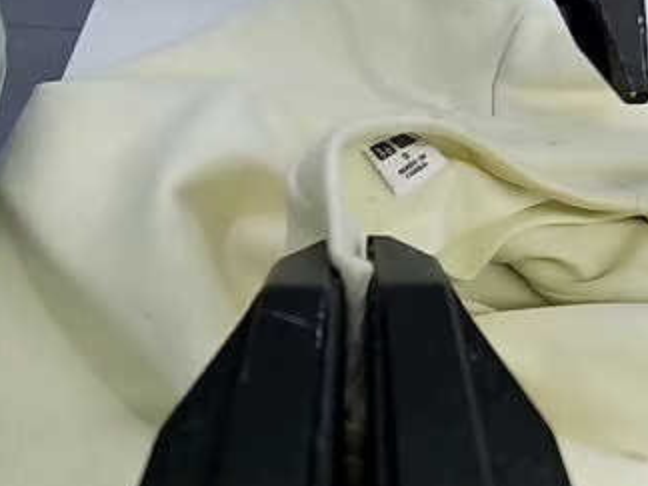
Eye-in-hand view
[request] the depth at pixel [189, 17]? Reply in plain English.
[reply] The distance between the lens and pixel [189, 17] is 21.6 centimetres.
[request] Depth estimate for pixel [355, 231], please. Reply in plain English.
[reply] Seen from the camera, pixel [355, 231] lies at a depth of 10.0 centimetres.
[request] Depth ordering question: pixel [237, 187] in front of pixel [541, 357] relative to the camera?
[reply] nope
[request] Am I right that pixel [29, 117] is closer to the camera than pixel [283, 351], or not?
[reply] nope
